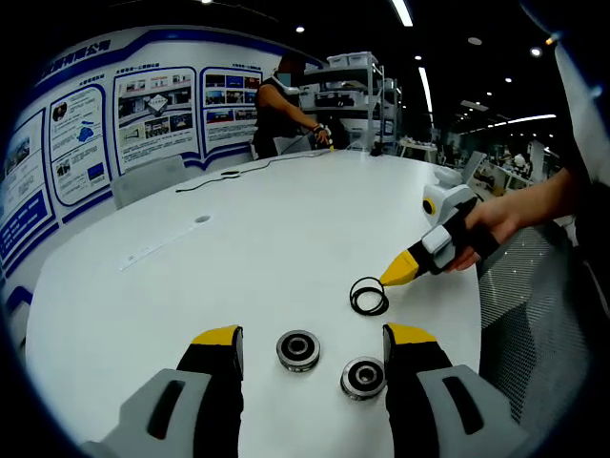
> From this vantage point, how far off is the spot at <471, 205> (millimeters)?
It's about 208 mm away.
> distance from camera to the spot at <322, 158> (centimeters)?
I'd estimate 123.0 cm.
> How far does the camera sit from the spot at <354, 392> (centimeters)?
Close to 12.8 cm.
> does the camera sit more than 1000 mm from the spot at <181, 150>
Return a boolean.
true
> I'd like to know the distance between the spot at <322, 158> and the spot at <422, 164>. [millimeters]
I'd say 739 mm.
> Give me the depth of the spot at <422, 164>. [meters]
It's about 1.246 m away.
